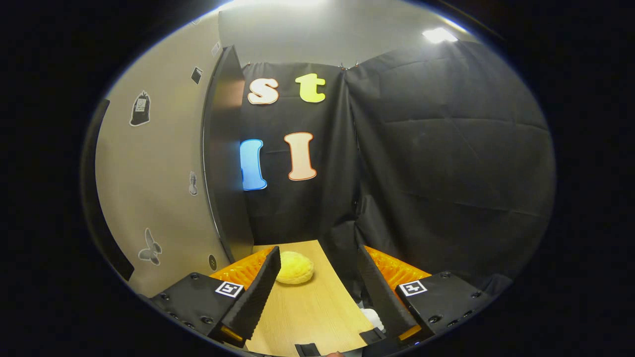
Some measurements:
> Which is nearer in depth, the black curtain at (446, 163) or point (327, 276)?
black curtain at (446, 163)
> Which is nearer in depth, point (368, 182) or point (422, 126)?
point (422, 126)
> Which is nearer in depth, point (236, 258) or point (369, 80)?
point (236, 258)
> Which is nearer in depth, point (432, 121) or point (361, 128)?
point (432, 121)
